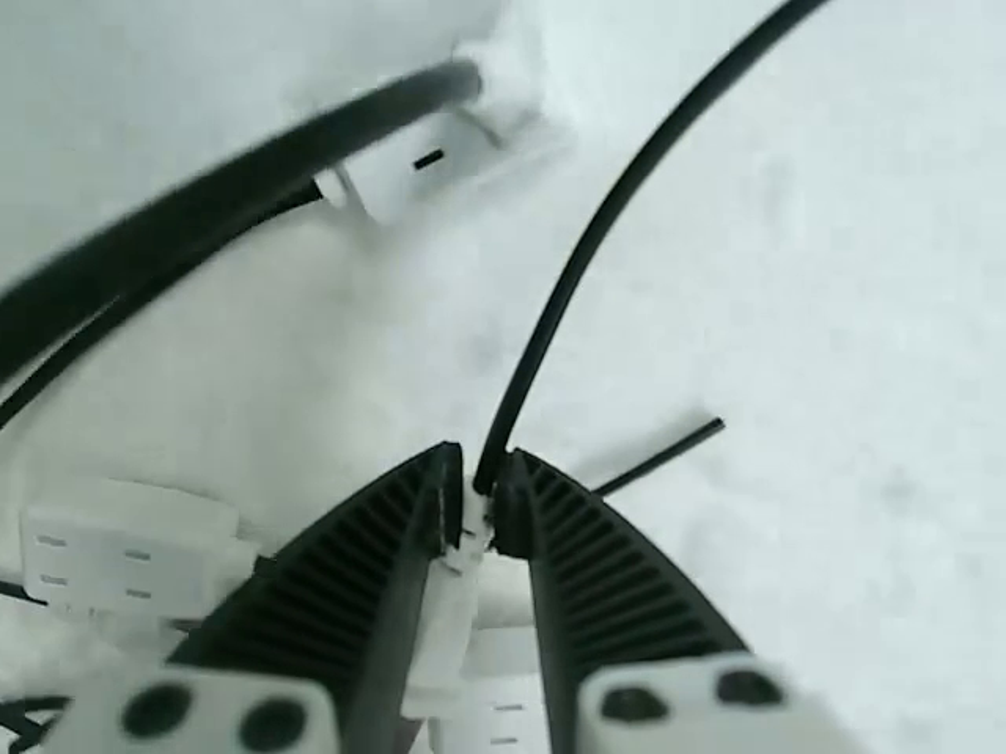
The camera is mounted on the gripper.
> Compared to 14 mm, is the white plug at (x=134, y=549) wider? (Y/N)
Y.
